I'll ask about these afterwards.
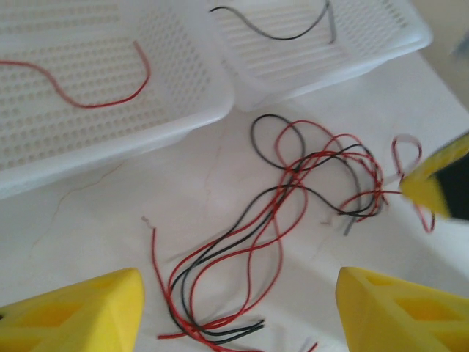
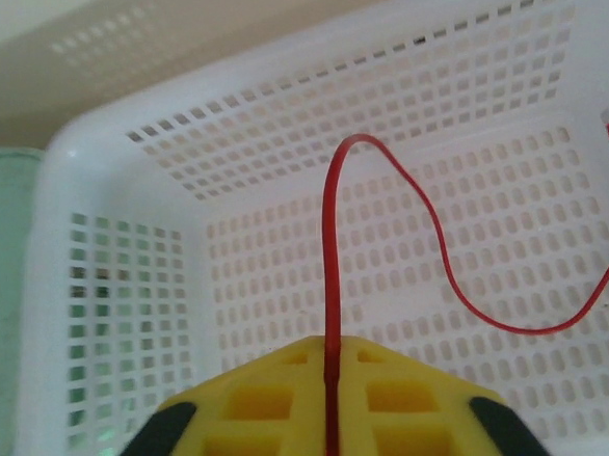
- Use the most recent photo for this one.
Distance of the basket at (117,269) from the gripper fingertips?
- Around 19.3 centimeters.
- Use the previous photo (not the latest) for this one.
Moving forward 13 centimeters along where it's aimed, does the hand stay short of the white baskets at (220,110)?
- Yes.
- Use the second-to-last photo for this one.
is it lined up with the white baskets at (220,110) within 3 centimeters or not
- Yes.
